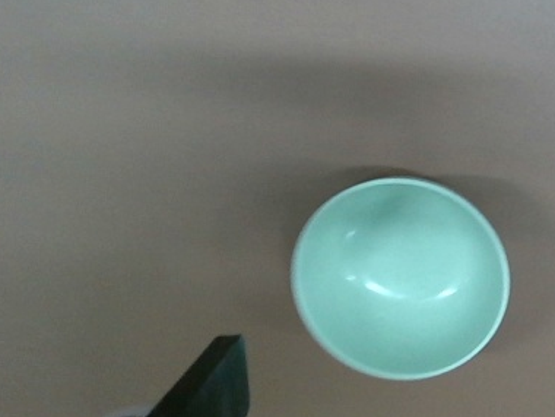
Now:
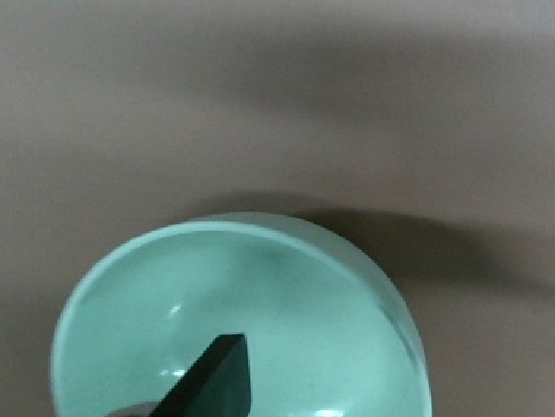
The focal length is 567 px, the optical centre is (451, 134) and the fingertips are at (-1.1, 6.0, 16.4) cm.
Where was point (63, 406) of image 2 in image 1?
[303, 303]
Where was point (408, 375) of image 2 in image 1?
[489, 263]
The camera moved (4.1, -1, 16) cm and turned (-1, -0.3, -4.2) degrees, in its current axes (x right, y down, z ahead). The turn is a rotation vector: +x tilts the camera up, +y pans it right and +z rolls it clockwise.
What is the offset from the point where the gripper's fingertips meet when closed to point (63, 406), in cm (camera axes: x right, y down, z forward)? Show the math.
Match in image 1: (303, 303)
Lens distortion: small
With the camera's turn undone = (303, 303) rotated by (1, 0.3, 4.2) degrees = (295, 281)
Parallax in x = 295 − 63 = 232 px
Pixels from centre = 295 − 451 = -156 px
Depth = (focal length × move right − pixels from centre × move ahead) ÷ parallax = (567 × 4.1 − (-156) × 16) ÷ 232 = (2324.7 − (-2496)) ÷ 232 = 4820.7 ÷ 232 = 20.8 cm
Right of the camera ≈ -14.4 cm
Down from the camera ≈ 10.1 cm
From the fingertips = (right, down, depth) − fingertips = (-14.4, 10.1, 20.8) − (-1.1, 6.0, 16.4) = (-13.3, 4.1, 4.4) cm
Between the fingers? no
